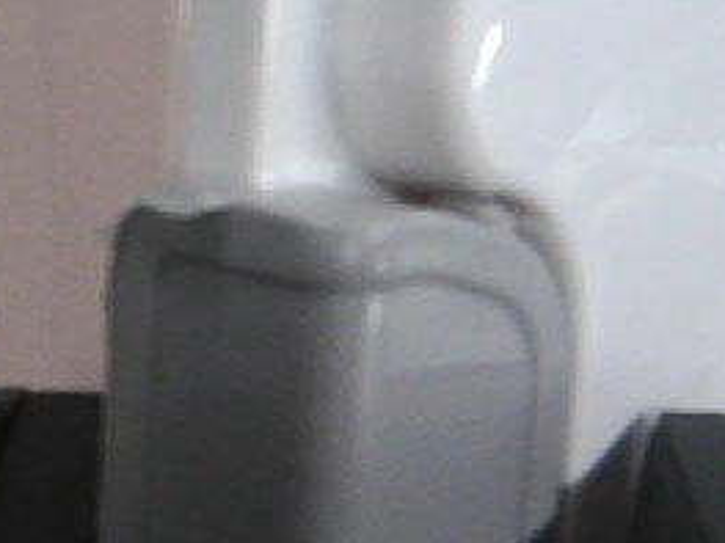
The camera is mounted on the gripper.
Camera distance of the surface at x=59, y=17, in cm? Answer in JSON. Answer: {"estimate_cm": 10.6}
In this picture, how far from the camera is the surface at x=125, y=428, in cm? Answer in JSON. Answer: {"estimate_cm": 9.1}
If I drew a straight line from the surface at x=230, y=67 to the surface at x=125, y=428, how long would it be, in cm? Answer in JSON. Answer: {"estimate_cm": 2.6}
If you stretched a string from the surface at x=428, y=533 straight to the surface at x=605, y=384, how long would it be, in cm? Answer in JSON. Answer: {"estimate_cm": 2.3}
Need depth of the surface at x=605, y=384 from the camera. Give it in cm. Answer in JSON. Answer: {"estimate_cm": 11.1}
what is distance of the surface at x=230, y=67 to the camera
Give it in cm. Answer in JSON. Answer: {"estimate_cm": 9.5}
